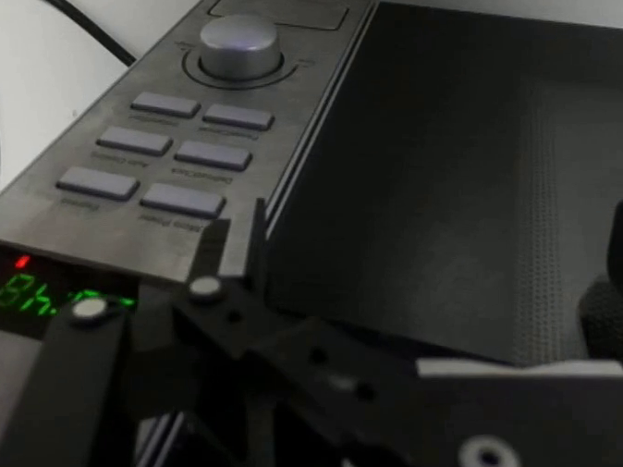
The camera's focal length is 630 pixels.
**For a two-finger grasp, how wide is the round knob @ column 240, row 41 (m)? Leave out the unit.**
0.03

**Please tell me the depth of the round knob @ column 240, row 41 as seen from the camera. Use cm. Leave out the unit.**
24

